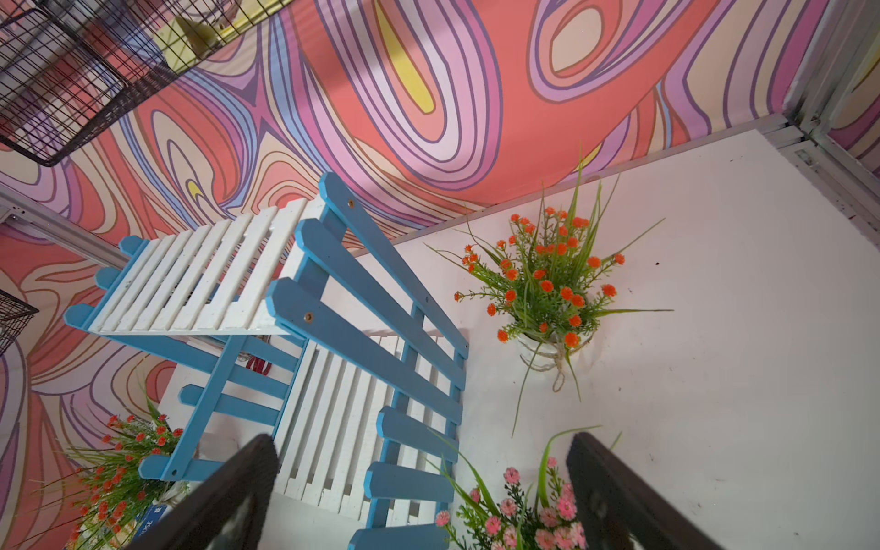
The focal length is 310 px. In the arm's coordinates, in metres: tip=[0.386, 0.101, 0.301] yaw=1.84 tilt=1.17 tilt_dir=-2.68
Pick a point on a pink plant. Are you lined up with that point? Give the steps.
Pink plant: at (493, 524)
Going straight down, the gripper lands at: (519, 494)
Gap right in the image: about -0.017 m
Gap up in the image: about -0.014 m
Image right, in the arm's axes = (cos(yaw), sin(yaw)) = (cos(1.84), sin(1.84)) = (-0.266, 0.964)
Image up, in the arm's axes = (-sin(yaw), cos(yaw)) = (-0.964, -0.266)
Move = gap right * image right + gap up * image up = -0.017 * (-0.266, 0.964) + (-0.014) * (-0.964, -0.266) = (0.018, -0.013) m
Goal = tip + move = (0.386, 0.101) + (0.018, -0.013) = (0.404, 0.088) m
Length of the move = sqrt(0.018^2 + (-0.013)^2) = 0.022 m
Lined up (within 0.02 m)? 0.022 >= 0.02, so no
